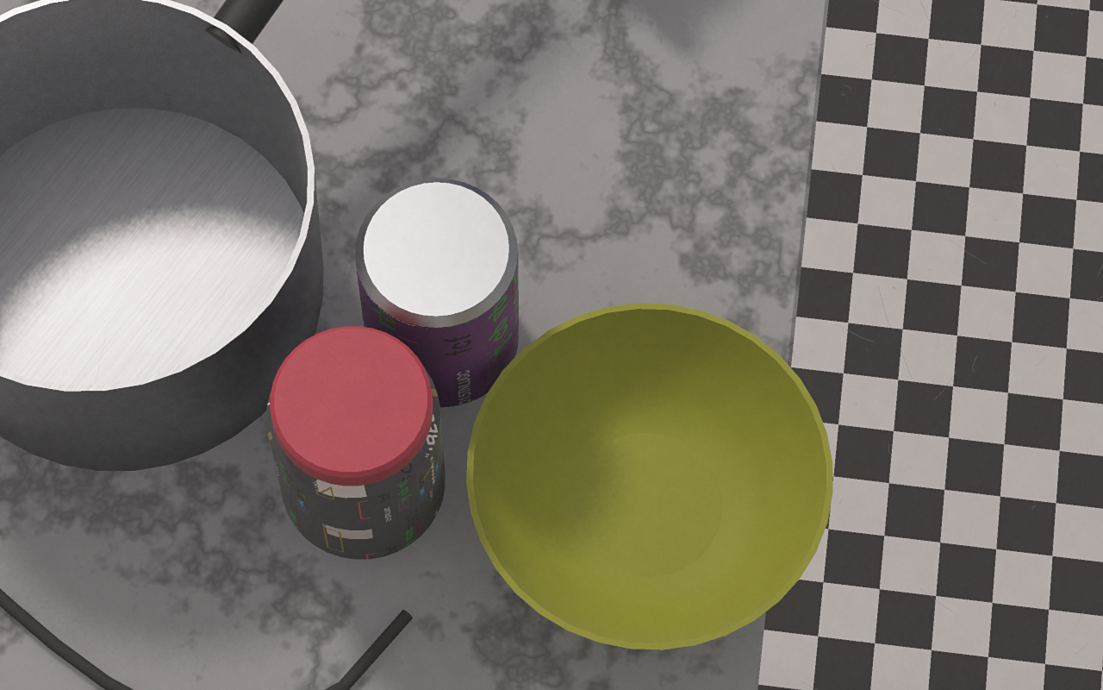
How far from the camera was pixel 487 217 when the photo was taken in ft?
4.611

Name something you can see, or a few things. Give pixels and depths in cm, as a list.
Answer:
- jar (357, 442): 135.9 cm

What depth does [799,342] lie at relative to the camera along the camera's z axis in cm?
239.9

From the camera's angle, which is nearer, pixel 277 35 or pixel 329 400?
pixel 329 400

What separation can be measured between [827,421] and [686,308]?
935 mm

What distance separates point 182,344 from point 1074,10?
1.209m

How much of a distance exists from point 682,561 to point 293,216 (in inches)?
10.20

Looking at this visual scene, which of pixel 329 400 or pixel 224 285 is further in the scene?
pixel 224 285

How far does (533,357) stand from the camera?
4.759ft

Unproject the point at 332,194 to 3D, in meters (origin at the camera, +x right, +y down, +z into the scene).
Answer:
(-0.109, -0.074, 1.530)

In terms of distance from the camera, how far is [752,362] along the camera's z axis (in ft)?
4.778

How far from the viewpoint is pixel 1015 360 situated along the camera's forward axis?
7.856 ft

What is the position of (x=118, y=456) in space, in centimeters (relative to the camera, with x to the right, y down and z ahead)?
(-20.4, 5.3, 145.5)

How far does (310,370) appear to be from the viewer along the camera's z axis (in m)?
1.372

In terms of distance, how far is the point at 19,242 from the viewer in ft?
4.970

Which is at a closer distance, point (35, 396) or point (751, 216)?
point (35, 396)

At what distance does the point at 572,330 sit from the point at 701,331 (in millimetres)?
61

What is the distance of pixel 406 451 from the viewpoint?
4.458ft
